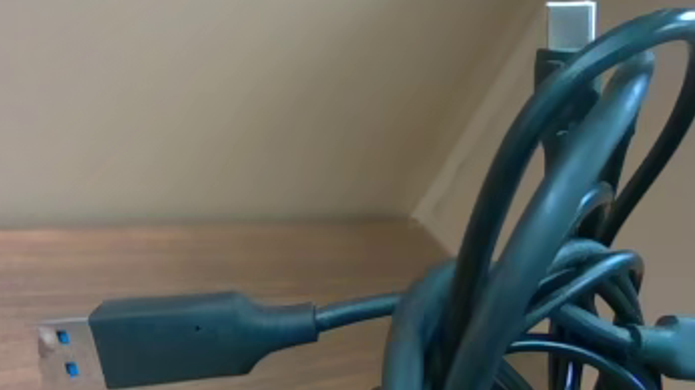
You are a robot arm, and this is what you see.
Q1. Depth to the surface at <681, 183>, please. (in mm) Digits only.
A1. 771

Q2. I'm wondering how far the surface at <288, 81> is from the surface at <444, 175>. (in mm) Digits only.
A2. 370

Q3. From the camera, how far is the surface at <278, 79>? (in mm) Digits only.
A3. 740

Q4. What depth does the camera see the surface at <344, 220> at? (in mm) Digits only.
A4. 961

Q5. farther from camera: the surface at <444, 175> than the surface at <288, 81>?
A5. yes

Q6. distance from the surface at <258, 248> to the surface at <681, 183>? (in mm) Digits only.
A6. 531

